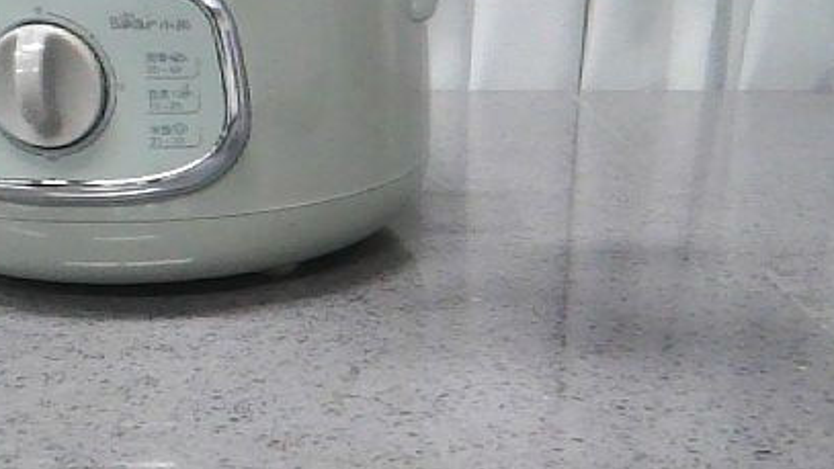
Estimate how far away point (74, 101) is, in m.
0.325
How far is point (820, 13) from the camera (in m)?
0.803
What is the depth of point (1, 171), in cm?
33.8
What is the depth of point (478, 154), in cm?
85.3
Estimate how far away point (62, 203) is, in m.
0.349
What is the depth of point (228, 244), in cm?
36.3
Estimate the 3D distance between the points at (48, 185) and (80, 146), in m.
0.018
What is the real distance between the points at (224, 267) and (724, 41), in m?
0.638
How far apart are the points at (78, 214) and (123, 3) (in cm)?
7.2
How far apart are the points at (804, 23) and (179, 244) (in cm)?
65.4
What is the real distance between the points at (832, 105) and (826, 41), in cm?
5.3
